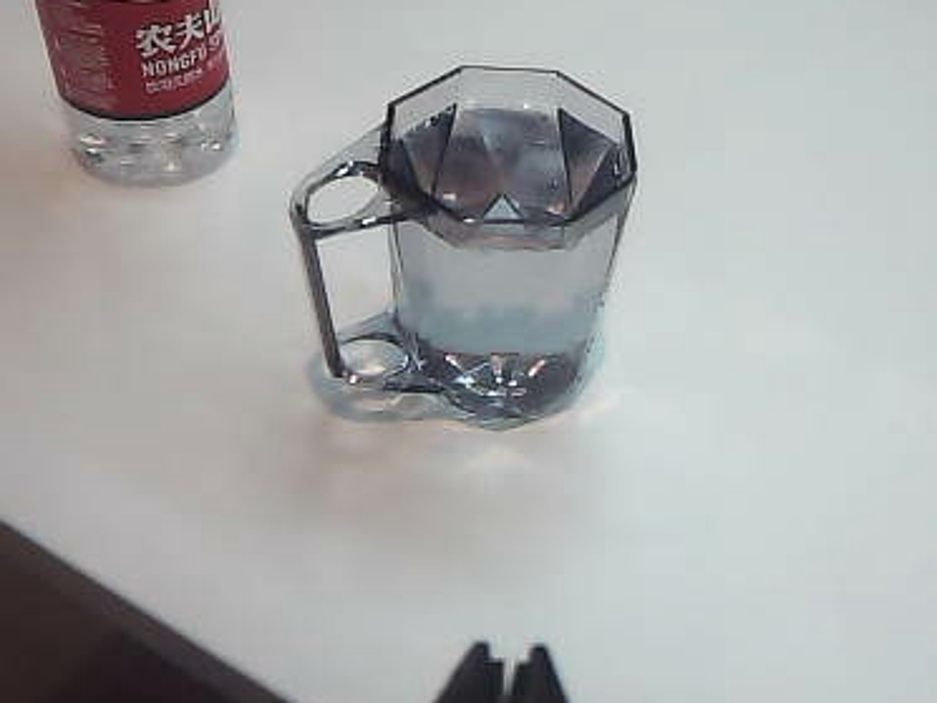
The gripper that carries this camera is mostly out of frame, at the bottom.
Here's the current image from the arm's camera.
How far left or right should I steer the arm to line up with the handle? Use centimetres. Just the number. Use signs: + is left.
7.4
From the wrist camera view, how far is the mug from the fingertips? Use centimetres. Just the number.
30.0
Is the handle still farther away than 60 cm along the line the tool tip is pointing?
No
